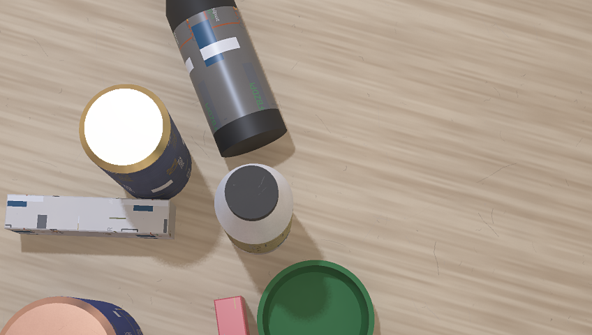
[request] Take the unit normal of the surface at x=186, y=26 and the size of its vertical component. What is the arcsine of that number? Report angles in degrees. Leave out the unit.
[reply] 55
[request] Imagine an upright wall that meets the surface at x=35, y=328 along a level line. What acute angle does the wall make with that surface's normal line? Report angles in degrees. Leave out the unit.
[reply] 0
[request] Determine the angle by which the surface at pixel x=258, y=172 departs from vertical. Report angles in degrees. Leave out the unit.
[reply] 90
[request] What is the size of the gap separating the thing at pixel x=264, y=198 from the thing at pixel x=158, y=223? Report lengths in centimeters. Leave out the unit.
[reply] 3.5
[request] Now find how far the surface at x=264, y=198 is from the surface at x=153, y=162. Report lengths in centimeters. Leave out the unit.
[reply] 7.0
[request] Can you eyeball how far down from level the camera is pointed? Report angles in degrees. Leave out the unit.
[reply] 80
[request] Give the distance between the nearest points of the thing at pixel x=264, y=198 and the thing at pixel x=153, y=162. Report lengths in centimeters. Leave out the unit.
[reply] 3.3
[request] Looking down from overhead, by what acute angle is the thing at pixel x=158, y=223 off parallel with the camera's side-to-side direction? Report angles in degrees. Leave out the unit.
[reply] 2
